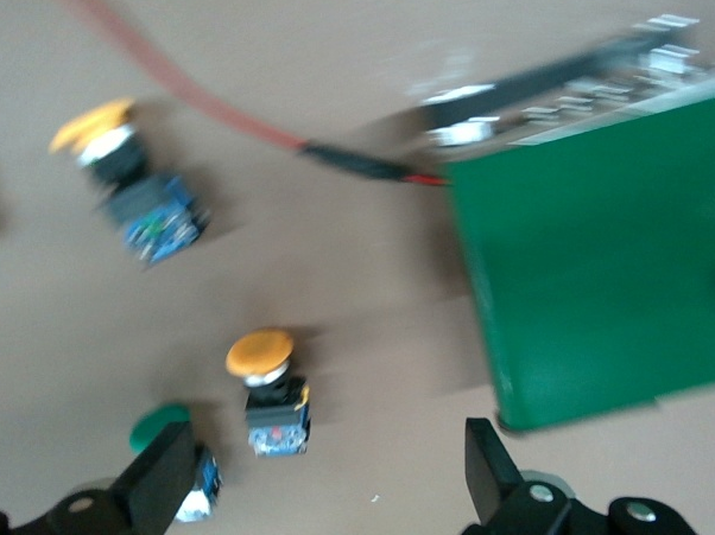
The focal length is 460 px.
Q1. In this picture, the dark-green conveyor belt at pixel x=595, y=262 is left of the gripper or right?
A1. Right, no doubt.

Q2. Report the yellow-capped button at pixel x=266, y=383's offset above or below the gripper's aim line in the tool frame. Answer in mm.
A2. It's 25 millimeters down in the gripper's frame.

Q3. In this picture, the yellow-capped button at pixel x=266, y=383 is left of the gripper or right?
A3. Left, no doubt.

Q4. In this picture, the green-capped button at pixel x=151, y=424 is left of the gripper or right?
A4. Left, no doubt.

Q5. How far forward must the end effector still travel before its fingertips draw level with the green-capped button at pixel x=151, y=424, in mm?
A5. 128 millimeters forward.

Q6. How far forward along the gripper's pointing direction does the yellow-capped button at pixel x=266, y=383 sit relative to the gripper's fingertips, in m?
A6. 0.110 meters in the pointing direction.

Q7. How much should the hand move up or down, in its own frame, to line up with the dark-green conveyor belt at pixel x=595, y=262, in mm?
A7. It's 55 millimeters up in the gripper's frame.

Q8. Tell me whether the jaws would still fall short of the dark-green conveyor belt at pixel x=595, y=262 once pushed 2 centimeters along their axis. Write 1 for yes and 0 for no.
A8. 1

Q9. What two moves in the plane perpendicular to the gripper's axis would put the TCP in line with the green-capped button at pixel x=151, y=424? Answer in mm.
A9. Move the gripper 126 millimeters left and 59 millimeters down.

